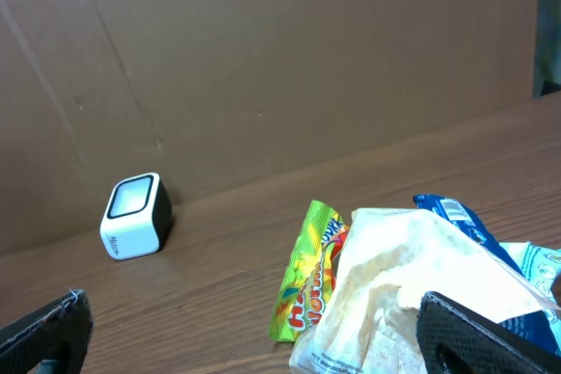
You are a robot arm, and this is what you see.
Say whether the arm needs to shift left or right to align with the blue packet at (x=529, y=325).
right
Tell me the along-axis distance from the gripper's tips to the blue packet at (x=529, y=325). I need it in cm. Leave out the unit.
6.4
